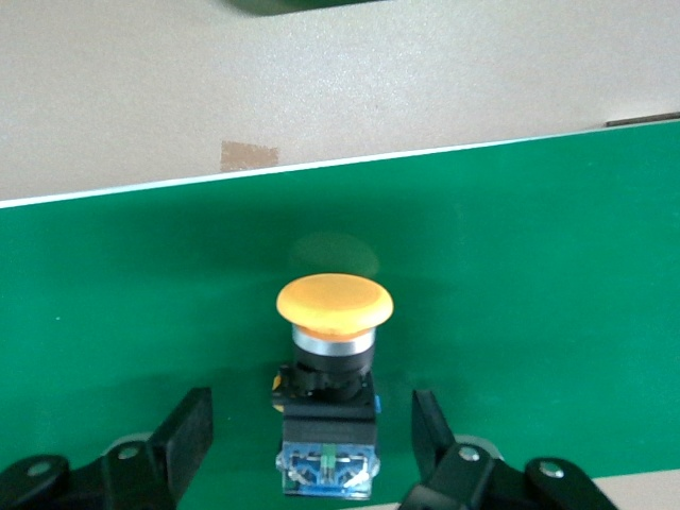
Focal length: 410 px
[request] how far left or right do the fingers have to go to be in line with the yellow-capped button at column 334, row 304
In centimetres, please. Tell me briefly.
[reply] 0.8 cm to the right, more or less.
[request] gripper has to go right for the belt at column 553, row 265? Reply YES or NO.
[reply] YES
[request] Camera distance of the yellow-capped button at column 334, row 304, in centimetres? Answer in a sentence.
[reply] It's roughly 13.3 cm from the lens.
[request] Quick one: in the hand's frame, is the belt at column 553, row 265 up or down from the tool line, and how far, in centimetres? Tell me briefly.
[reply] About 5.7 cm up.
[request] How far is the belt at column 553, row 265 from me, looking through this camera, in centimetres? Tell me briefly.
[reply] About 15.6 cm from the camera.
